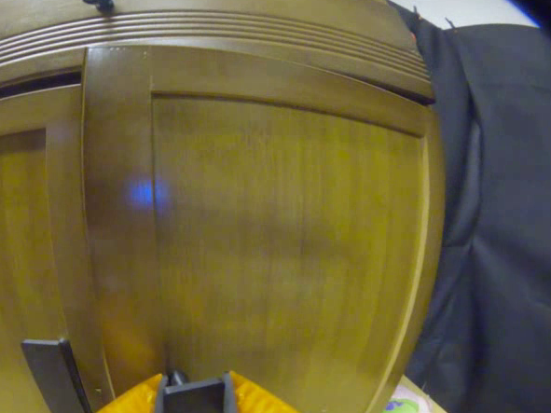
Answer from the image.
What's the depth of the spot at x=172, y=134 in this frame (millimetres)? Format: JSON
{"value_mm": 146}
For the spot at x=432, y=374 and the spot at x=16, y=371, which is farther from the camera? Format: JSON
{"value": "spot at x=432, y=374"}
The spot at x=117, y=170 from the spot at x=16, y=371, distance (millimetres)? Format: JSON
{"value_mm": 205}
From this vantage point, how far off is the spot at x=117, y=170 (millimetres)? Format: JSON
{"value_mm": 126}
